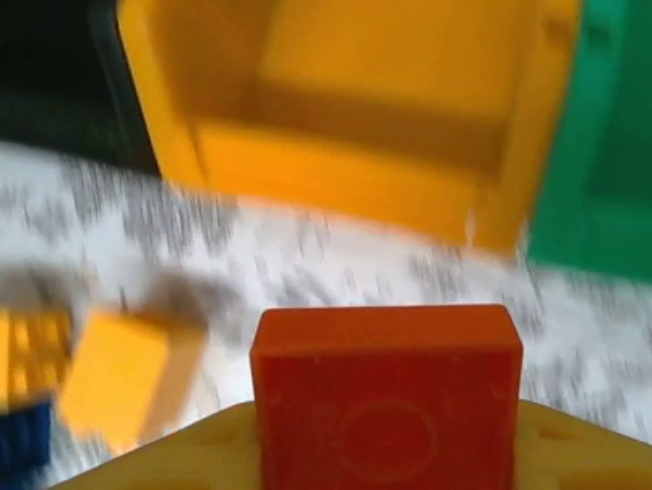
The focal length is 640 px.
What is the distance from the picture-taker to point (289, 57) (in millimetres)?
242

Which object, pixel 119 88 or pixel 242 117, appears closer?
pixel 119 88

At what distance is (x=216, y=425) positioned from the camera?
0.285 ft

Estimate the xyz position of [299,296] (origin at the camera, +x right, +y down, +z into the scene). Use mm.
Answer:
(-10, 19, 241)

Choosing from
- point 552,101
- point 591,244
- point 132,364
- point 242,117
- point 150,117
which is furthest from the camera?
point 242,117

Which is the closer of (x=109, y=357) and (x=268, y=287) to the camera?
(x=109, y=357)

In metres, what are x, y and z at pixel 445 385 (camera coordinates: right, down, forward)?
(0.014, 0.016, 0.072)

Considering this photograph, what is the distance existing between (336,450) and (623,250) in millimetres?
131

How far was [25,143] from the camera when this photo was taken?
235 mm

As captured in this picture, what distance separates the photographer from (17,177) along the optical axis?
27.3 centimetres

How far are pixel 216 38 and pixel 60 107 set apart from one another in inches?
2.29

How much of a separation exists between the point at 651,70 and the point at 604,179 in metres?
0.043

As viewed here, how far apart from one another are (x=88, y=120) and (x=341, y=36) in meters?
0.096

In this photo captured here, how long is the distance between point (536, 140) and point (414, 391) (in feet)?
0.345

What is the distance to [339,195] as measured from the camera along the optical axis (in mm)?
200

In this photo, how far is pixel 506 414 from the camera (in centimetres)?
7.4

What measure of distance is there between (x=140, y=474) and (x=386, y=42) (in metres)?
0.194

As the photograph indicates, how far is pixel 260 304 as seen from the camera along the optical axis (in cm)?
24.4

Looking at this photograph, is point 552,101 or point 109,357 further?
point 109,357

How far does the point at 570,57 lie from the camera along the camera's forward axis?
0.478 feet

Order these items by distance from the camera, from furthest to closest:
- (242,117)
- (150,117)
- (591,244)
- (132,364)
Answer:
(242,117) > (132,364) > (150,117) > (591,244)

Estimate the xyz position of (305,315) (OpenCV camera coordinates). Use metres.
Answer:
(-0.002, 0.008, 0.078)

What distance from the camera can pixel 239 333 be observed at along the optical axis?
0.246m
